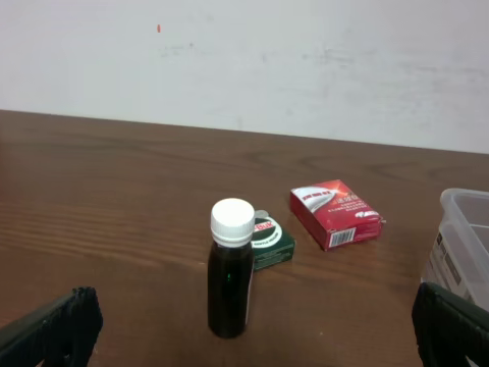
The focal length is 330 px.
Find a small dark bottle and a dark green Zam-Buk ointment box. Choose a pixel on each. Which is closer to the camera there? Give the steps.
Small dark bottle: pixel (231, 215), depth ~ 21.5 cm
Dark green Zam-Buk ointment box: pixel (272, 241), depth ~ 32.4 cm
Compare the depths: 21.5 < 32.4
Closer: small dark bottle
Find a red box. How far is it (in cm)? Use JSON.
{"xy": [342, 222], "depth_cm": 34.9}
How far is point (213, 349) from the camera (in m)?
0.254
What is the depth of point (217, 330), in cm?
25.9
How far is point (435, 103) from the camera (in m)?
0.557
